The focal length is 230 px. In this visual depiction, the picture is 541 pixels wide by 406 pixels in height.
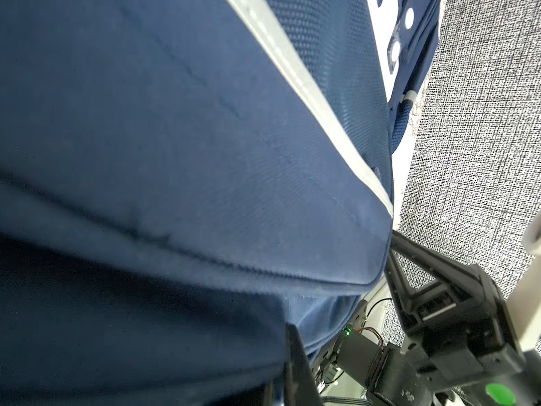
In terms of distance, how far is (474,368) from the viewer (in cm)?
14.8

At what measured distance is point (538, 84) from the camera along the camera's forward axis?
39.6 centimetres

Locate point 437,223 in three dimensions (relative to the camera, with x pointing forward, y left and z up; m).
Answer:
(0.532, -0.391, -0.045)

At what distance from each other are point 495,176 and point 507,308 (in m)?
0.43

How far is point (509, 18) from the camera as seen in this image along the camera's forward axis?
1.330 feet

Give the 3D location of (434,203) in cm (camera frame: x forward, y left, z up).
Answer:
(53.1, -38.3, -0.1)

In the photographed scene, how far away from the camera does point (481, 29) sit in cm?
43.2

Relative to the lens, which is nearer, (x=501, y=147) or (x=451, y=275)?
(x=451, y=275)

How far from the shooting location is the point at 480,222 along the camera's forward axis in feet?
1.57

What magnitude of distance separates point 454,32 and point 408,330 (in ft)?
1.85

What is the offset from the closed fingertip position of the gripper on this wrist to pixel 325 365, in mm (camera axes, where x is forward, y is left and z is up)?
(259, -87, -188)

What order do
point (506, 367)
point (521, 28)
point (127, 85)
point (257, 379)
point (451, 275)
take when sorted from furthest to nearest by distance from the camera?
1. point (521, 28)
2. point (451, 275)
3. point (506, 367)
4. point (257, 379)
5. point (127, 85)

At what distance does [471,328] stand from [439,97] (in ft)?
1.65

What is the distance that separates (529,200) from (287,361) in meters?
0.60

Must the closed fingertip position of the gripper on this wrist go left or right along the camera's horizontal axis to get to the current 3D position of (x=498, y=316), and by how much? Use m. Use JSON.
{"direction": "right", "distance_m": 0.152}

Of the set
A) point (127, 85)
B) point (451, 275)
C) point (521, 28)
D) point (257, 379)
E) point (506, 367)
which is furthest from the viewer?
point (521, 28)

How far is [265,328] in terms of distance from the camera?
82mm

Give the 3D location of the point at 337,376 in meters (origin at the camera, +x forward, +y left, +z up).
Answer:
(0.433, -0.129, -0.312)

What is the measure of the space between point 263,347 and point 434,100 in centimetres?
61.2

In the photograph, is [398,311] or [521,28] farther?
[521,28]

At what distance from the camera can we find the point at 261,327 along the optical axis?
0.08m

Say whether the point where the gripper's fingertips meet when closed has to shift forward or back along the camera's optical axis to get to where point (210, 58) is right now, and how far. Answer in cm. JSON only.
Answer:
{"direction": "back", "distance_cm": 4.7}

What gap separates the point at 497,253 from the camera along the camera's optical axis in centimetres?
46.9

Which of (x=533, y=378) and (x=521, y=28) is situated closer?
(x=533, y=378)

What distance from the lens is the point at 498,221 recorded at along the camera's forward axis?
459 millimetres

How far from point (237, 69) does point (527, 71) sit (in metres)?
0.61

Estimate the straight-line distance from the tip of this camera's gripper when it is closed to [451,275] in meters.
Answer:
0.15
